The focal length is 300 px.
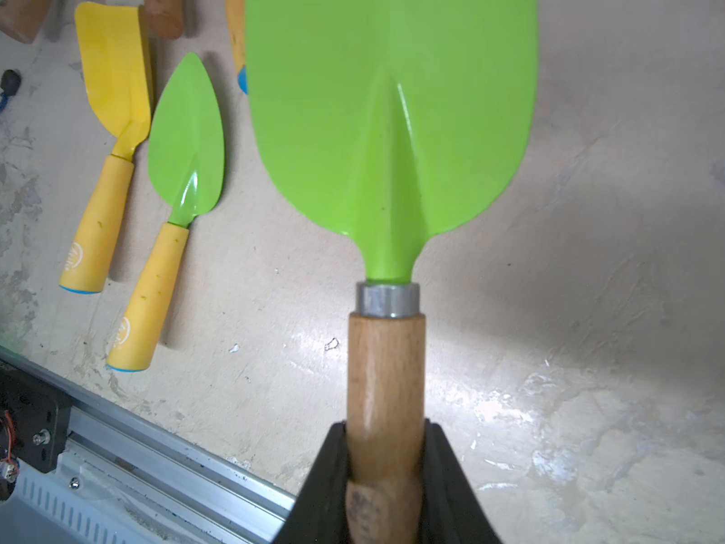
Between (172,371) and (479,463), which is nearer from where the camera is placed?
(479,463)

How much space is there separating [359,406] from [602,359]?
0.155 meters

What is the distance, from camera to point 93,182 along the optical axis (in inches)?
11.26

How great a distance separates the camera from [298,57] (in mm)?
79

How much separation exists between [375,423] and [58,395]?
0.372 metres

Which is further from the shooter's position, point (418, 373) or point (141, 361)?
point (141, 361)

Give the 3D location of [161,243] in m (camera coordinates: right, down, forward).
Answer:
(-0.147, -0.020, 0.237)

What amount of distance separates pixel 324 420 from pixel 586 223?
20.2 cm

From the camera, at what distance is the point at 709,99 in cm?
14.0

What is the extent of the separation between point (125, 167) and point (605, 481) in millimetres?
385

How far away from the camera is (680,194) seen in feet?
0.475

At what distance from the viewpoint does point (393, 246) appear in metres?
0.082

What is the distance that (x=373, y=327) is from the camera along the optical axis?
7.8cm

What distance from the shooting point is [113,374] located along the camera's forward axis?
28.7cm

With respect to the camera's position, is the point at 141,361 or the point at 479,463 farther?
the point at 141,361

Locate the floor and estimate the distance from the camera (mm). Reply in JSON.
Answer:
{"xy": [638, 306], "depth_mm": 152}

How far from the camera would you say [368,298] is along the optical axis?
0.081m

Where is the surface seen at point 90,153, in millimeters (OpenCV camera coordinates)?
(-237, -97, 286)
